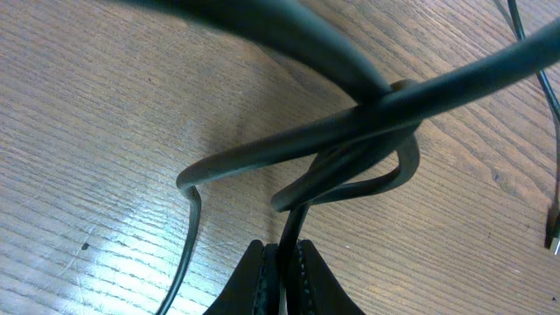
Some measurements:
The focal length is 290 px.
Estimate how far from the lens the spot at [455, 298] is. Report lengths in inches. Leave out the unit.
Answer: 8.0
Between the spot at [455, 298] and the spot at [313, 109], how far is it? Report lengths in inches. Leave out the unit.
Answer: 6.7
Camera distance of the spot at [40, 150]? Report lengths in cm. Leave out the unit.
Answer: 14.7
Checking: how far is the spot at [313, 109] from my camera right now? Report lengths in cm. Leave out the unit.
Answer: 18.3
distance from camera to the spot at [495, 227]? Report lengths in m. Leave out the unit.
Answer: 0.213
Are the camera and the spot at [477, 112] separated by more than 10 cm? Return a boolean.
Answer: True
